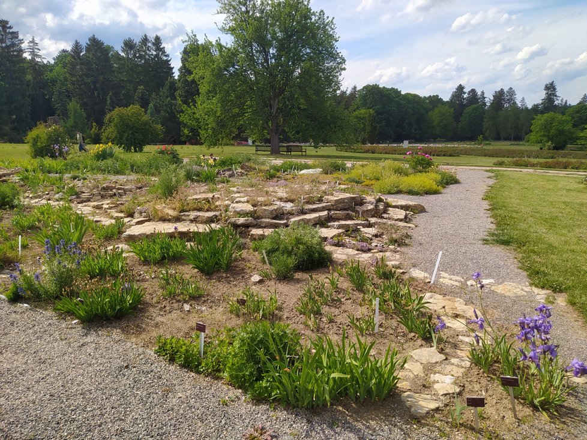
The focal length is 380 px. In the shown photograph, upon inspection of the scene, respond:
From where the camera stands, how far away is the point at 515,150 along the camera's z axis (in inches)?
1492

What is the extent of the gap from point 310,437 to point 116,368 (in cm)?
166

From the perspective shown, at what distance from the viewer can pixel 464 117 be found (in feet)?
256

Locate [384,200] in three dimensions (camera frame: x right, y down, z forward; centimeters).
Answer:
(220, -47, 927)

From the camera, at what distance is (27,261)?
5395mm

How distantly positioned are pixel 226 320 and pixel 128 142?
22.0m

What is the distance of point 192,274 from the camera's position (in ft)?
15.6

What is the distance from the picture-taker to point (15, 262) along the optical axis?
534cm

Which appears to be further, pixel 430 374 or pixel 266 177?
pixel 266 177

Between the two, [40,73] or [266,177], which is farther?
[40,73]

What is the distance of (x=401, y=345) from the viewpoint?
11.0 ft

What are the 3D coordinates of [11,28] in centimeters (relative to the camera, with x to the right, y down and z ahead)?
(-3865, -2625, 5234)

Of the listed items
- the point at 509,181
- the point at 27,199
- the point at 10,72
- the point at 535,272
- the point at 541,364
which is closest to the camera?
the point at 541,364

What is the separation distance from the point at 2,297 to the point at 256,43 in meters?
25.4

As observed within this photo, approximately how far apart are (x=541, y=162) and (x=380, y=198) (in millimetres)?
19848

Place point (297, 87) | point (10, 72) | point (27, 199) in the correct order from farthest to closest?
point (10, 72) → point (297, 87) → point (27, 199)

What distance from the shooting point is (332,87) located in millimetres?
26812

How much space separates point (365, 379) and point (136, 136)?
77.5 feet

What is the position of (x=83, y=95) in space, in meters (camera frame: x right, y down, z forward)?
(-29.33, -17.50, 53.47)

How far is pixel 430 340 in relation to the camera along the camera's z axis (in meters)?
3.45

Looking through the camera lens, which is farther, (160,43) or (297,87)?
(160,43)

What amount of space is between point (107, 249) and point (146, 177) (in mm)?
6016

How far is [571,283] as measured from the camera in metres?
4.67
